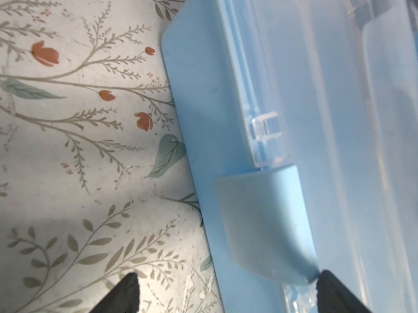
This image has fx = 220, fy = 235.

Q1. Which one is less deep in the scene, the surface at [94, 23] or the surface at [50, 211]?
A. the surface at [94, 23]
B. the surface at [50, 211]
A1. B

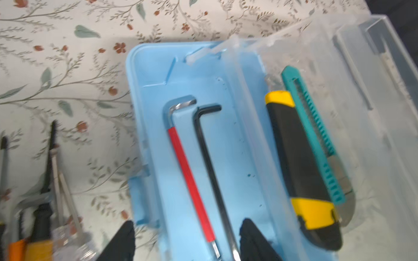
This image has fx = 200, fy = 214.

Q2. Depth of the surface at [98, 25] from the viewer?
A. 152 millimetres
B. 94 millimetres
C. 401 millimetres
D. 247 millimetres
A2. D

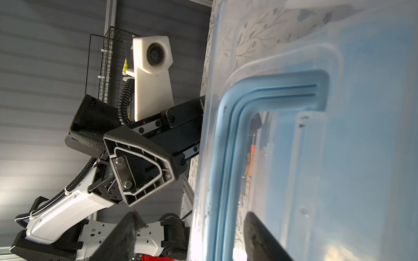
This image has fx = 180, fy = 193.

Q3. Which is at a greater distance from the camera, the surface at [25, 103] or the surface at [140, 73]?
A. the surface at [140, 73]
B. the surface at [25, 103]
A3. B

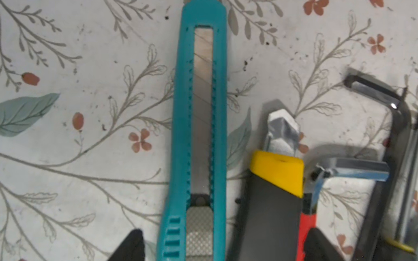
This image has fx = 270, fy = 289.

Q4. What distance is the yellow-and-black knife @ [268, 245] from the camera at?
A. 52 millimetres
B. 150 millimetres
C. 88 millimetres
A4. B

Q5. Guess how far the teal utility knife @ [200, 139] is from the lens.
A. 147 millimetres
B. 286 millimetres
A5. A

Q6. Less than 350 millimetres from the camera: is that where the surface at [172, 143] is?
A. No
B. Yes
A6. B

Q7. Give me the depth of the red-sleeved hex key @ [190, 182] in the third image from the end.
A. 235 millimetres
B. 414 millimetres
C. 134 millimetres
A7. A

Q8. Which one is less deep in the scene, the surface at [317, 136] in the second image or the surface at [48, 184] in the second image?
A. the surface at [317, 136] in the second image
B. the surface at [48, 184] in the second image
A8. B

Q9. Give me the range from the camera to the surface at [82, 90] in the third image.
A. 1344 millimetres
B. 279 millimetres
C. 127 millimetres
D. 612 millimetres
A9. D

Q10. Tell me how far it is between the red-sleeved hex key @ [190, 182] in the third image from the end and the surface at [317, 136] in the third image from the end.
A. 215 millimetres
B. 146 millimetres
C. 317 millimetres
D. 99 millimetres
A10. B

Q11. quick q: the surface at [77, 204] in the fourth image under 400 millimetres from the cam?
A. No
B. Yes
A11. B

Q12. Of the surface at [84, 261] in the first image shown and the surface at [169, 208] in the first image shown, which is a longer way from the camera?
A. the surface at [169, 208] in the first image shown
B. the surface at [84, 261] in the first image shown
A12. A

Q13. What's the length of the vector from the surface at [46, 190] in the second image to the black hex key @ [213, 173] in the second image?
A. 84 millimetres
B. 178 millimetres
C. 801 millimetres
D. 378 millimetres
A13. B

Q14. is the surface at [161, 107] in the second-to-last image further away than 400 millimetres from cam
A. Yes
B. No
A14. B

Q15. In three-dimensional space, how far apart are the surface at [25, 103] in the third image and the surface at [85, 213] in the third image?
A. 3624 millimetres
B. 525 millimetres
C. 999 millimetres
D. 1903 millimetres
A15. B

